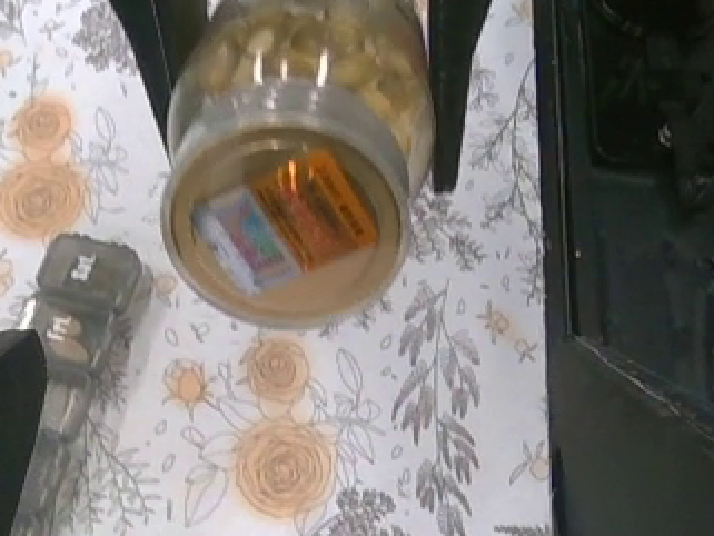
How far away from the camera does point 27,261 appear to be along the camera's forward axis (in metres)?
0.389

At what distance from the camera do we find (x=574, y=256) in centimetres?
39.8

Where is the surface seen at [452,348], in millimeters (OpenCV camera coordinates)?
(40, 34, 378)

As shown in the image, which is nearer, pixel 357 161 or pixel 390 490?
pixel 357 161

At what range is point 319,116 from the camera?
0.129 metres

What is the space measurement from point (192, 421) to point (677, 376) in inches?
8.05

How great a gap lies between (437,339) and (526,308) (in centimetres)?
4.2

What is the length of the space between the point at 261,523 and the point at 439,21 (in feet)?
0.783

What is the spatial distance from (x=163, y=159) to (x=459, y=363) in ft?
0.553

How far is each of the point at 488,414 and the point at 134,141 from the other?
8.22 inches

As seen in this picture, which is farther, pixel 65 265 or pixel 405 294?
pixel 405 294

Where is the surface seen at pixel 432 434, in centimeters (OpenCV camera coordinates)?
(3.1, 6.8, 36.2)

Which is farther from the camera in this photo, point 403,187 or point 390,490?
point 390,490

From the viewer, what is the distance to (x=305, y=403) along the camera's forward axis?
0.366m

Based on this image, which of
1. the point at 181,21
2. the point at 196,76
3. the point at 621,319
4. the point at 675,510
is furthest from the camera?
the point at 621,319

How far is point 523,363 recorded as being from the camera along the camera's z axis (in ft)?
1.233

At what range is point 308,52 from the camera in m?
0.150

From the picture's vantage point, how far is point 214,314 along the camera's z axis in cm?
38.1

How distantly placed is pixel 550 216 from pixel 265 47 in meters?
0.275

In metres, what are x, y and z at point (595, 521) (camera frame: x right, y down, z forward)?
(0.035, 0.037, 0.130)

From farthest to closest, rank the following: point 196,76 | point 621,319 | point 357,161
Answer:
1. point 621,319
2. point 196,76
3. point 357,161

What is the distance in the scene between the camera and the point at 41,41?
1.443 feet

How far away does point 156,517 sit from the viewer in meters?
0.345
